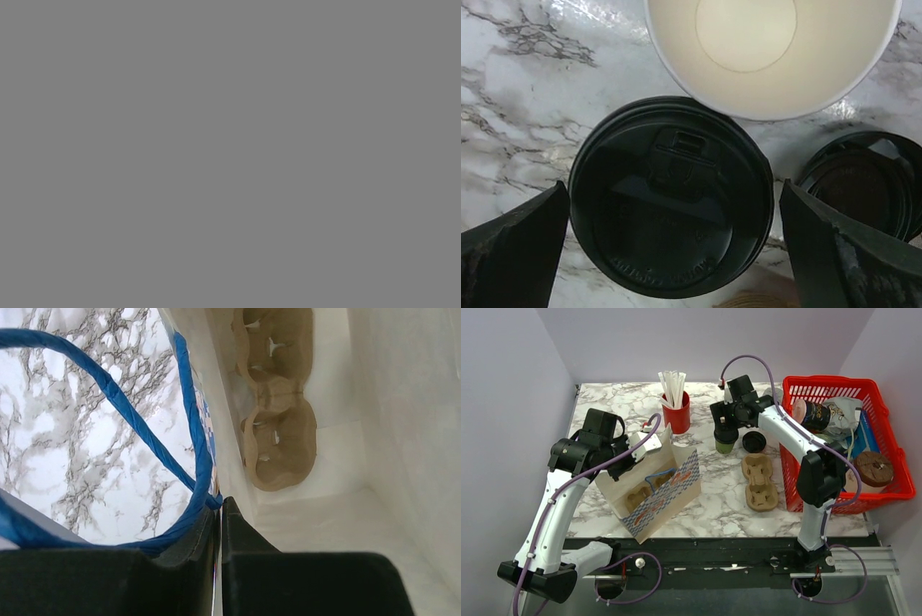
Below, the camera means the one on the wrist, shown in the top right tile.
(1) Give your best guess for how wide the black lid at <672, 196> is.
Solution: 8.1 centimetres.
(2) Depth of the black lid at <672, 196> from the viewer?
Solution: 15.0 centimetres.
